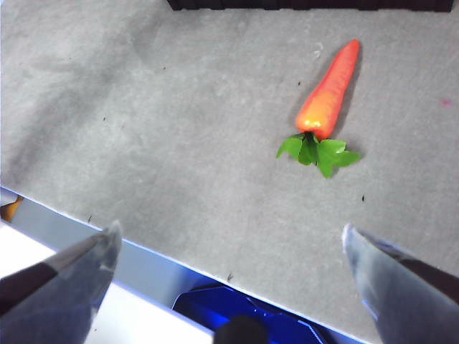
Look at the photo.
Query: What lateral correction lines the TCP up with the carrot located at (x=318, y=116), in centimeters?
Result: Right by 9.1 cm.
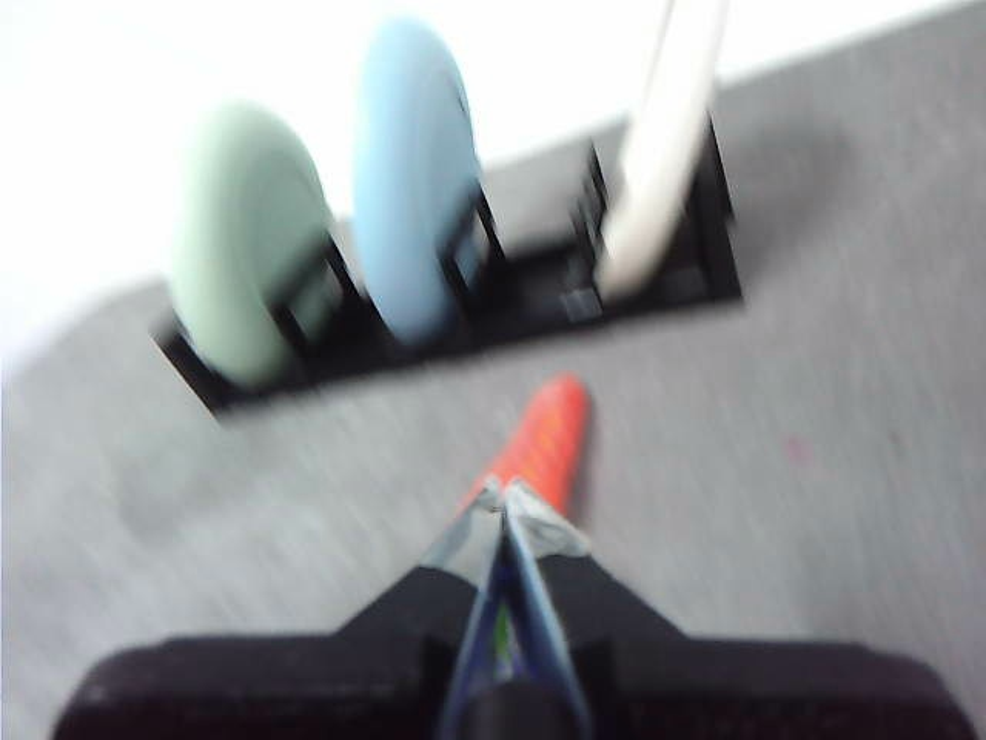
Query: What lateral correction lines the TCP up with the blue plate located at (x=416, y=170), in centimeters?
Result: Left by 5.0 cm.
